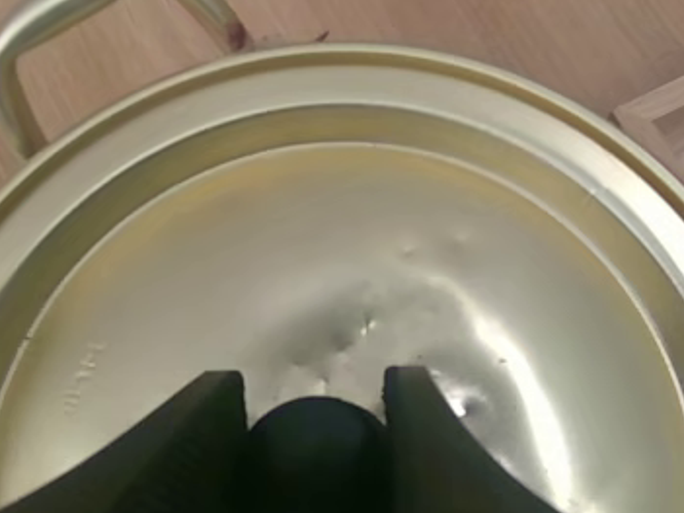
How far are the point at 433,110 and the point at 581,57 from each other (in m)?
0.114

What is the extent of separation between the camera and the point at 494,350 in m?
0.138

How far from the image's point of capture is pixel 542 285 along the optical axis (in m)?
0.141

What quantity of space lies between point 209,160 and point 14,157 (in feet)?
0.394

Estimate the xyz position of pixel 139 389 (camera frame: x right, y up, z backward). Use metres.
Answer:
(-0.037, -0.024, -0.143)

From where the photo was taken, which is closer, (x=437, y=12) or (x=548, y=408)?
(x=548, y=408)

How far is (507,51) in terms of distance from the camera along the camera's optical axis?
0.241m

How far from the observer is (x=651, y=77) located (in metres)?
0.234

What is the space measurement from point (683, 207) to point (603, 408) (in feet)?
0.138

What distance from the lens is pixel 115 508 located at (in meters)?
0.081

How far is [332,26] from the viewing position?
9.87 inches

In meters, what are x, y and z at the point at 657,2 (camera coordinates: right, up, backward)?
(0.104, 0.084, -0.241)

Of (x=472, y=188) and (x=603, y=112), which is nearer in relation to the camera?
(x=472, y=188)

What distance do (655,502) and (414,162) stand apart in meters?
0.077

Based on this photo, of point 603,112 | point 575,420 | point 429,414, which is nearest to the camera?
point 429,414

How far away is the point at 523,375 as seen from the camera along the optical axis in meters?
0.136

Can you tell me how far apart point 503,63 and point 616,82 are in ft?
0.120

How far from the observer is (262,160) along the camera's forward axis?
15.3 cm

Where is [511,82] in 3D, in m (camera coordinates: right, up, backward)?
(0.033, 0.034, -0.145)

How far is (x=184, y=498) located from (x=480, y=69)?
0.308ft

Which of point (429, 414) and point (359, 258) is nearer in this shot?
point (429, 414)

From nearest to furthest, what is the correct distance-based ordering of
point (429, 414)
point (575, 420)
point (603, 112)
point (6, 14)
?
1. point (429, 414)
2. point (575, 420)
3. point (603, 112)
4. point (6, 14)

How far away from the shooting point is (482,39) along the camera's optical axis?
244mm
